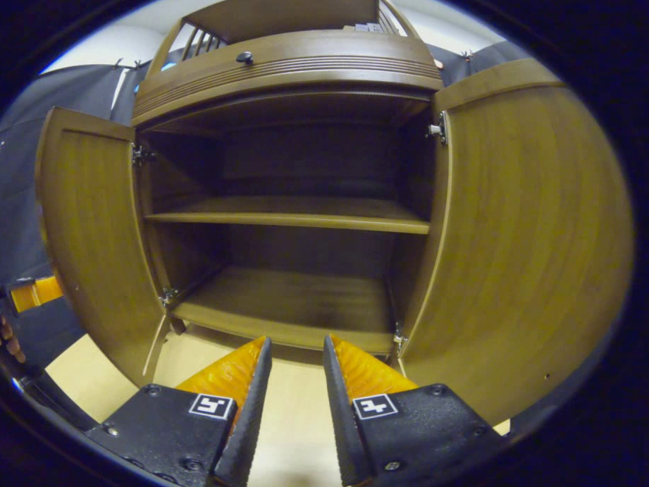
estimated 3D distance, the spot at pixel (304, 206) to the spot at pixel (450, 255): 26 cm
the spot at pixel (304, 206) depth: 41 cm
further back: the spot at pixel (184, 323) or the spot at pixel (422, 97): the spot at pixel (184, 323)
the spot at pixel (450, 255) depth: 26 cm
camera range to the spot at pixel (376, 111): 35 cm
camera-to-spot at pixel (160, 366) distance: 38 cm
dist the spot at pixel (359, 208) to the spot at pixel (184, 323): 61 cm
